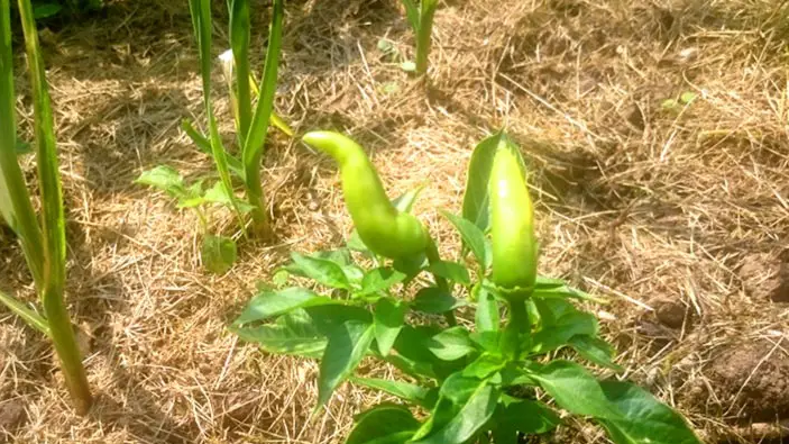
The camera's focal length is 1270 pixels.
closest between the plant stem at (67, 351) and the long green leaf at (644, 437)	The long green leaf
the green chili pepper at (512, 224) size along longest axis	81 mm
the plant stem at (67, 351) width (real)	15 mm
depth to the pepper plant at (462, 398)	629 mm
